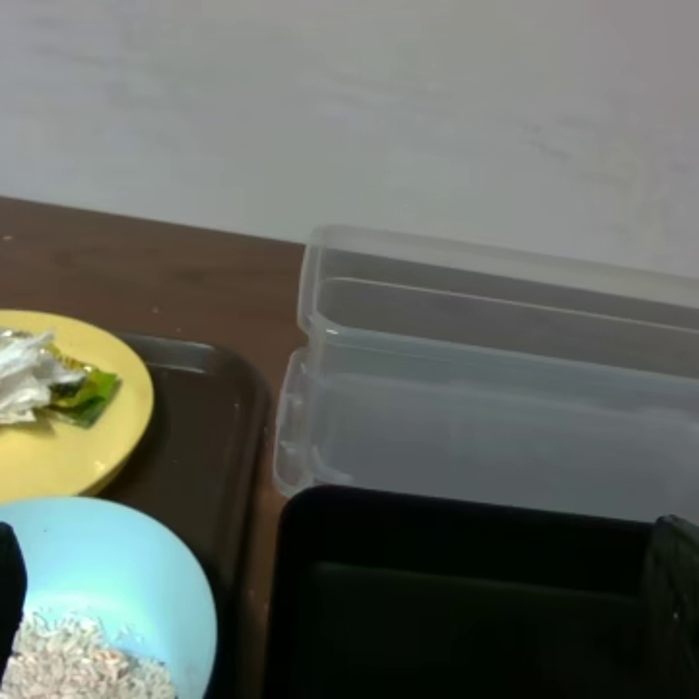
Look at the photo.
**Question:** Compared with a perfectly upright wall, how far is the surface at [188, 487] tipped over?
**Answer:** 89°

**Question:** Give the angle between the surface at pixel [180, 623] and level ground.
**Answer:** 73°

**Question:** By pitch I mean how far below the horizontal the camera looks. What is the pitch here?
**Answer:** 32°

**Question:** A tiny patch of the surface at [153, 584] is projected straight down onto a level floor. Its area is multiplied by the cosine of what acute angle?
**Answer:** 75°

